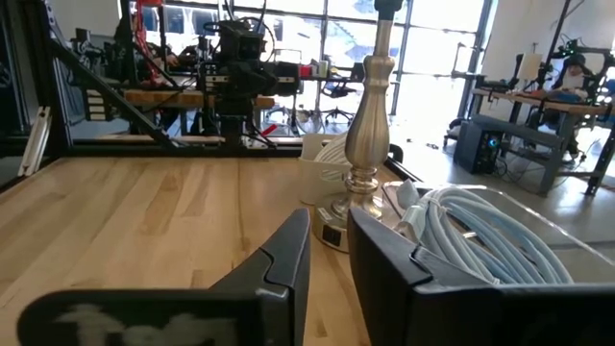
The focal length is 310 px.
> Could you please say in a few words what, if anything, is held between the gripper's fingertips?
Nothing, they look empty
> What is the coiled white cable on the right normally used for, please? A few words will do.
Carrying power or data
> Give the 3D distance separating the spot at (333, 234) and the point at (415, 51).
455.9 centimetres.
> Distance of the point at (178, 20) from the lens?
341.2 centimetres.
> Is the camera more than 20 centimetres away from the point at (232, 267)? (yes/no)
Yes.
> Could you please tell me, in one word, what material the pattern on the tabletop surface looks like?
Wood
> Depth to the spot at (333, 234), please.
41.7 centimetres.
